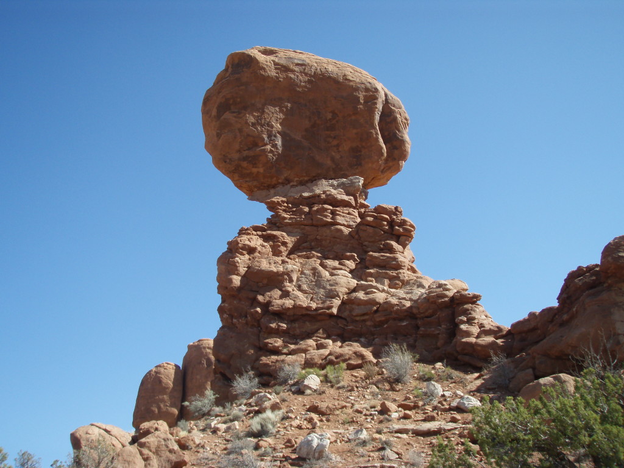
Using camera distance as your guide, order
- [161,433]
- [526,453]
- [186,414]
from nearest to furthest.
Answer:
[526,453] → [161,433] → [186,414]

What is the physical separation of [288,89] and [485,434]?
12.9 meters

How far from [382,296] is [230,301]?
383 centimetres

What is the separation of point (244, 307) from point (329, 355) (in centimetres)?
261

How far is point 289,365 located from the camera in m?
13.7

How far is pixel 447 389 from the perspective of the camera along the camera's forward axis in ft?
39.1

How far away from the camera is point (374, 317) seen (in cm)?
1465

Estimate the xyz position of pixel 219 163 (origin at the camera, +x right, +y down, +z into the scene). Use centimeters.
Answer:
(-281, -213, 1816)

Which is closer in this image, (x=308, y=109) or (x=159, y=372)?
(x=159, y=372)

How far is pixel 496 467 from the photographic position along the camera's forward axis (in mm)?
7293

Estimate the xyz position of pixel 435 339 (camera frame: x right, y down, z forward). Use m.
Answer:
(2.88, 2.47, 14.03)

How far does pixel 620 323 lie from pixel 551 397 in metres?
3.25

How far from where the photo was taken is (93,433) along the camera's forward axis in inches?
410

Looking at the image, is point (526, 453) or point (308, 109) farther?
point (308, 109)

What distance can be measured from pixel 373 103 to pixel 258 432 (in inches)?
443

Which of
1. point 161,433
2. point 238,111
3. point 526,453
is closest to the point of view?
point 526,453

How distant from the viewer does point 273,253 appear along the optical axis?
16.1 m

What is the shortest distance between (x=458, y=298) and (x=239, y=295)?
538 centimetres

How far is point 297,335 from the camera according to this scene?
14633 mm

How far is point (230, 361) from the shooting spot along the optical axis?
14.4 metres

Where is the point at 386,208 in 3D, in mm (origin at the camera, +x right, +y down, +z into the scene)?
(2097, -710, 16859)

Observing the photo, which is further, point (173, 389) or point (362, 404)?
point (173, 389)

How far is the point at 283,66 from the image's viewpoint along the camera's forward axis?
1822 cm
